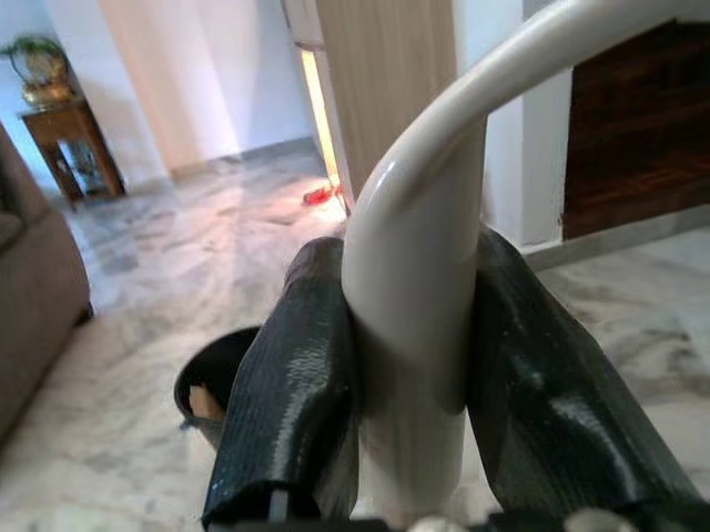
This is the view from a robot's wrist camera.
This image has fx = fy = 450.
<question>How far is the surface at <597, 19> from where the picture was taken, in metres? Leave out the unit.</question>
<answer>0.070</answer>
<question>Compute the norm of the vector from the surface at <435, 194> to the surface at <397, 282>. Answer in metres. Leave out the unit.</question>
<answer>0.013</answer>
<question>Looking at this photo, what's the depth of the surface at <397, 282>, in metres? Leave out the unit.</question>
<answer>0.063</answer>
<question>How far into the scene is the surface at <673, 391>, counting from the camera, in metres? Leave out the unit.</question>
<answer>0.973</answer>
